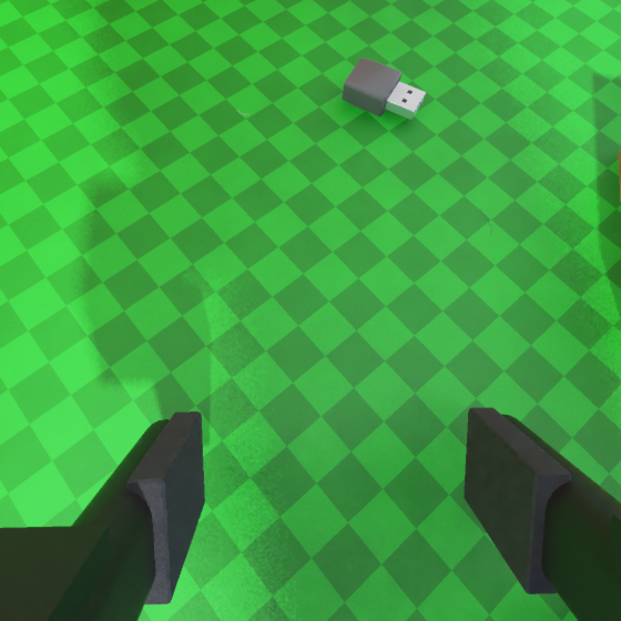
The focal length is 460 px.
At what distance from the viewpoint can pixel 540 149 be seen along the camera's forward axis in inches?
7.18

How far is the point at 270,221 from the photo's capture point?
16.6 centimetres

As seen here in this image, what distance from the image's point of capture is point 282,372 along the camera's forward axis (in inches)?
5.68

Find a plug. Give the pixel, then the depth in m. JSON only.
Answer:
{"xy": [380, 90], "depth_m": 0.178}

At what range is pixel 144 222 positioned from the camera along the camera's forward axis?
0.164m

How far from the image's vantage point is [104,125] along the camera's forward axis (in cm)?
18.0

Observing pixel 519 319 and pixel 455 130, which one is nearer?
pixel 519 319

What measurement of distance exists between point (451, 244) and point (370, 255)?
0.030m

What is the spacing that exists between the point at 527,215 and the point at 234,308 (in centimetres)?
11.3

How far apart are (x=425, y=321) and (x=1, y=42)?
0.212 meters

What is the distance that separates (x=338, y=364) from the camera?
0.146 meters

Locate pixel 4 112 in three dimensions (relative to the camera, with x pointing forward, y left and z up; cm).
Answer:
(18.1, 12.1, 7.8)

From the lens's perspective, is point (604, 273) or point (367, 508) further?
point (604, 273)

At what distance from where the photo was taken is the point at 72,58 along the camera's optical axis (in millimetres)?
194

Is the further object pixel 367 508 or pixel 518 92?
pixel 518 92

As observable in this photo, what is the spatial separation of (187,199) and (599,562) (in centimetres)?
15.5

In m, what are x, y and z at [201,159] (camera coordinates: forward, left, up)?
(0.175, 0.042, 0.058)

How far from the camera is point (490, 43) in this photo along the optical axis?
0.205 meters
